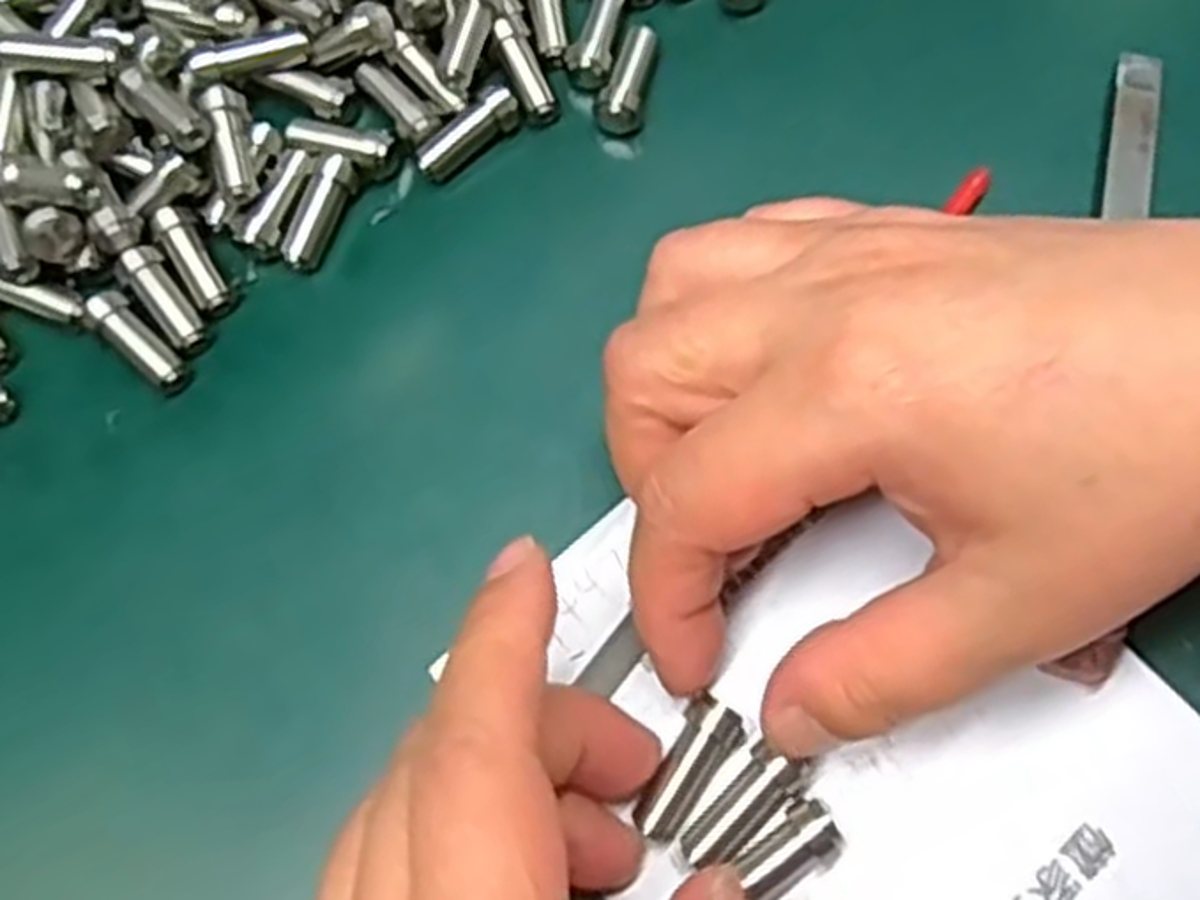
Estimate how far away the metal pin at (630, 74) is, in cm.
30.4
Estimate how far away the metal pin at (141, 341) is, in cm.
28.3
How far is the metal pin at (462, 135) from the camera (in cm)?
30.0
